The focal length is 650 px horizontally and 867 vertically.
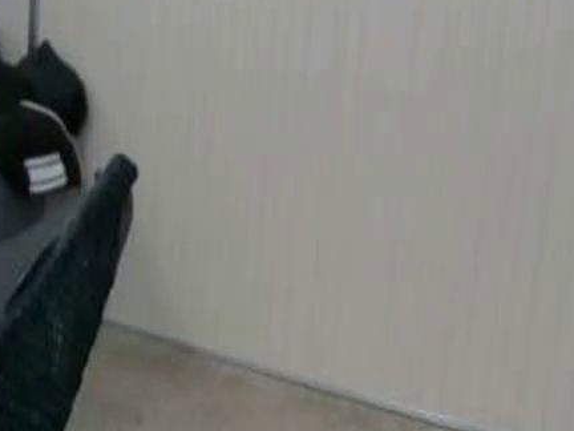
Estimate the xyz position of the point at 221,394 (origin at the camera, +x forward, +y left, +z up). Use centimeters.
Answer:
(116.1, 11.2, -23.5)

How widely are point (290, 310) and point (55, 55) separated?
579mm

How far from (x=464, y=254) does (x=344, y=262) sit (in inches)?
8.36

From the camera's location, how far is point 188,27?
121.1 cm

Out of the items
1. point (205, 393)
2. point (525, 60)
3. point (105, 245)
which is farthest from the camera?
point (205, 393)

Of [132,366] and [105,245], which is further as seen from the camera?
[132,366]

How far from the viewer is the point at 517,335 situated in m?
1.07

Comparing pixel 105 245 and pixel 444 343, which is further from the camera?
pixel 444 343

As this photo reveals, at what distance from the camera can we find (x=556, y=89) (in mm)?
1000

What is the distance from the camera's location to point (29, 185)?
1131 mm

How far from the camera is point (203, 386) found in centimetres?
118.2

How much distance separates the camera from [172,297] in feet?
4.25

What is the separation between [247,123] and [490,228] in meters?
0.45

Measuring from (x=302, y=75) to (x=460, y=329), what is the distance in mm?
431

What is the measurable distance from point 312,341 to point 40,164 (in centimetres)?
52.2

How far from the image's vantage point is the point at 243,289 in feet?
4.07

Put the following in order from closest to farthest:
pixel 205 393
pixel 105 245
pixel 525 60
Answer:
pixel 105 245, pixel 525 60, pixel 205 393

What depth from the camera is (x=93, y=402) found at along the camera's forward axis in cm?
111.8

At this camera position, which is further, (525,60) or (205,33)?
(205,33)

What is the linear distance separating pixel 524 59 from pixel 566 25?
75 mm

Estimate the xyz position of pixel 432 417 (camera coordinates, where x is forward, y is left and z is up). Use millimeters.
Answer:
(1140, -260, -270)

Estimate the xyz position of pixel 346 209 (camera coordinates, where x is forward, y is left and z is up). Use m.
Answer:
(1.150, -0.106, 0.007)

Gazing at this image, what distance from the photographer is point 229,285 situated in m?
1.25
